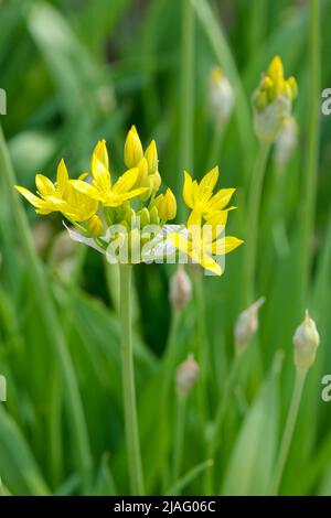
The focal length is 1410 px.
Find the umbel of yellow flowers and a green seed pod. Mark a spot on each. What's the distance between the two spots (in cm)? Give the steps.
Umbel of yellow flowers: pixel (137, 209), depth ≈ 36.5 cm
Green seed pod: pixel (306, 343), depth ≈ 39.6 cm
Offset in the image plane ≈ 5.9 cm
Depth offset = 39.6 − 36.5 = 3.1 cm
Distance = √(offset in the image plane² + depth offset²) = √(5.9² + 3.1²) = 6.7 cm
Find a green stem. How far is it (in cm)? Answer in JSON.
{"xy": [130, 384], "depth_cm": 38.1}
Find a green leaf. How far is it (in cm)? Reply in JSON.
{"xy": [256, 444], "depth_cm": 46.7}
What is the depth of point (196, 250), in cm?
34.9
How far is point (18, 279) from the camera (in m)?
0.55
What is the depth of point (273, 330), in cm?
54.9
